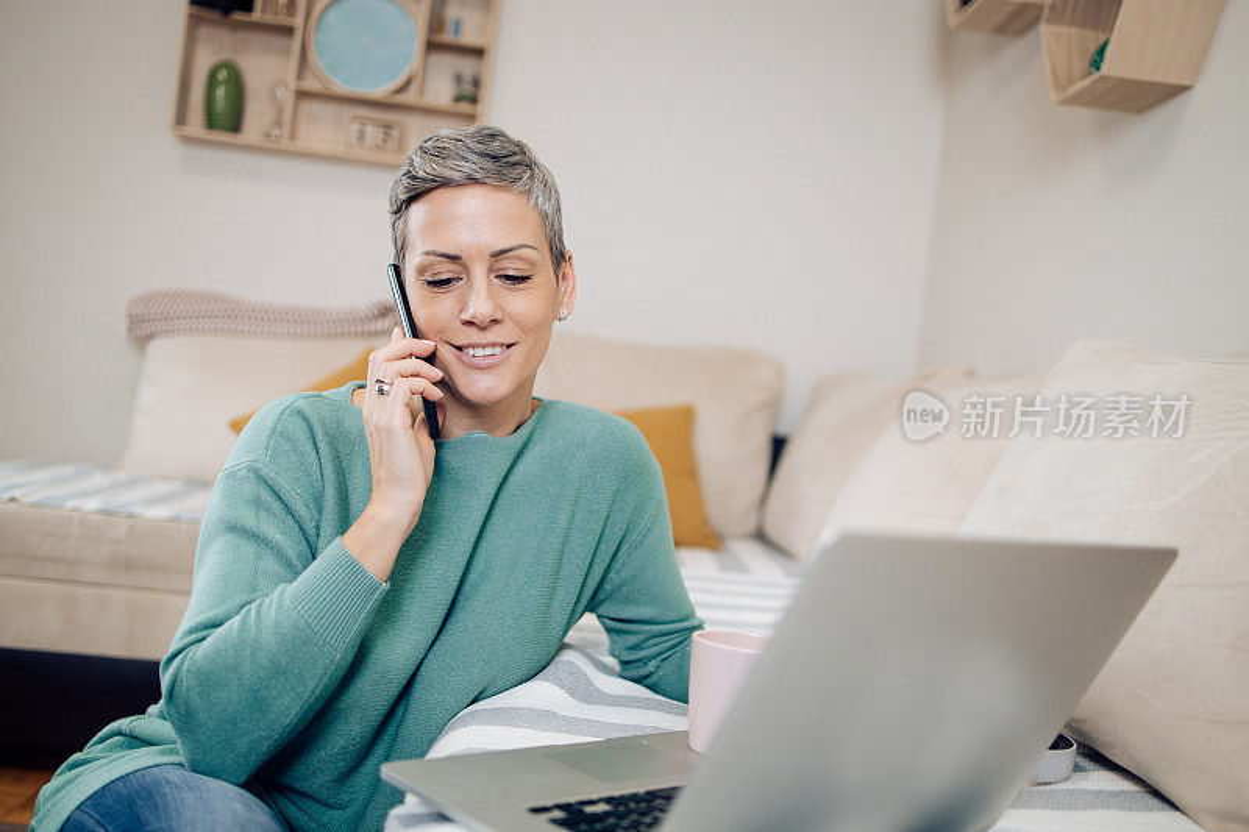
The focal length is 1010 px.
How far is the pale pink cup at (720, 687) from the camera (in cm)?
74.3
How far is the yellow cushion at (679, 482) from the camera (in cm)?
237.9
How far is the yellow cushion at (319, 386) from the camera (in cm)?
241.2
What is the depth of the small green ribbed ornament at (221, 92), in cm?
271.7
